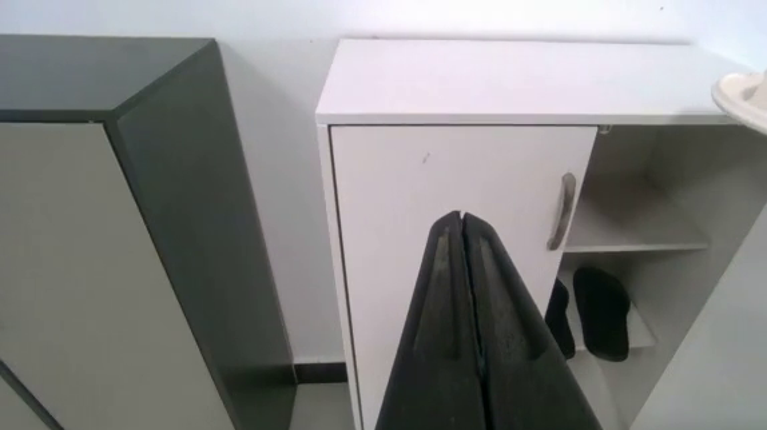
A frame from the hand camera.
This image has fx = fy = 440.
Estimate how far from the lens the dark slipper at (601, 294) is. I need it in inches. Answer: About 31.8 inches.
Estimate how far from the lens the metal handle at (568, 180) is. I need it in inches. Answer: About 18.6 inches.
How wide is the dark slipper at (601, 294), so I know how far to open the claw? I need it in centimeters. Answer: Looks like 8.8 centimeters.
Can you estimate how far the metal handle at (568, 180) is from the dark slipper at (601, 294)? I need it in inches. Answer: The distance is about 16.1 inches.
